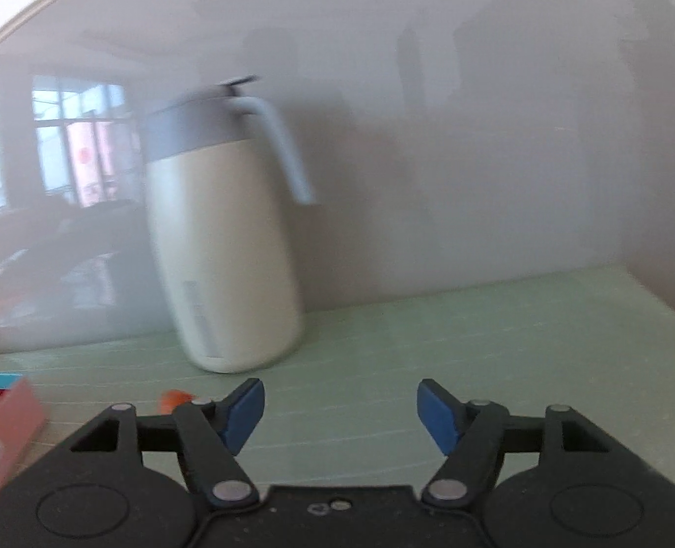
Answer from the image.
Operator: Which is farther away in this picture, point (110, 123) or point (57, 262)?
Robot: Point (57, 262).
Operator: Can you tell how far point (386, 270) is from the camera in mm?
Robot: 437 mm.
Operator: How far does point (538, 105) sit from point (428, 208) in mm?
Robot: 201 mm.
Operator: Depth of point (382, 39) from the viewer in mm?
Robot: 348 mm.
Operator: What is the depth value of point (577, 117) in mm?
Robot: 373 mm.
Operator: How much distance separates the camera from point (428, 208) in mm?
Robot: 414 mm.
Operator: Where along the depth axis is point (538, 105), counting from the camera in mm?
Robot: 370 mm.
